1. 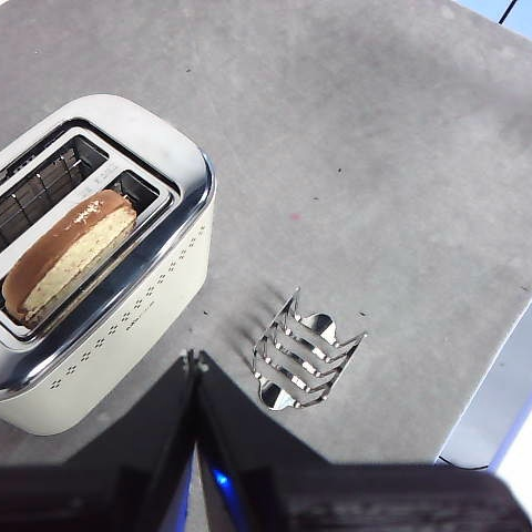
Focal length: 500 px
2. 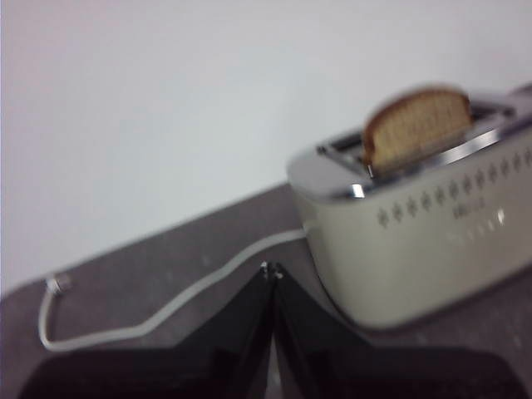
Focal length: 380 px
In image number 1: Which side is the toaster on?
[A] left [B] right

A

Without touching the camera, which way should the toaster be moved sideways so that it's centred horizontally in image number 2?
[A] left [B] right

A

